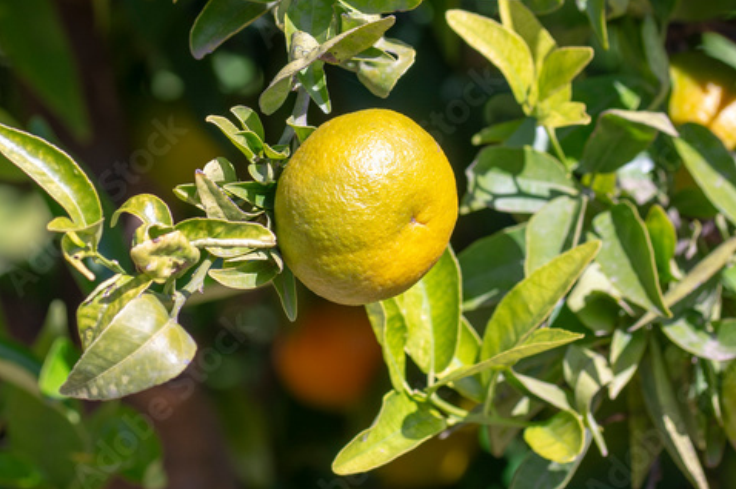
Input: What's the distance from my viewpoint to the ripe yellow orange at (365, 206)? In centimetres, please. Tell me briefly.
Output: The ripe yellow orange at (365, 206) sits about 60.0cm away.
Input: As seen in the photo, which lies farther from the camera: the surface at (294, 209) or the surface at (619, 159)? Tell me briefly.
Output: It's the surface at (619, 159).
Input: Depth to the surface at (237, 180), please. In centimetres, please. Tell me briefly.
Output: Roughly 62.7cm from the viewpoint.
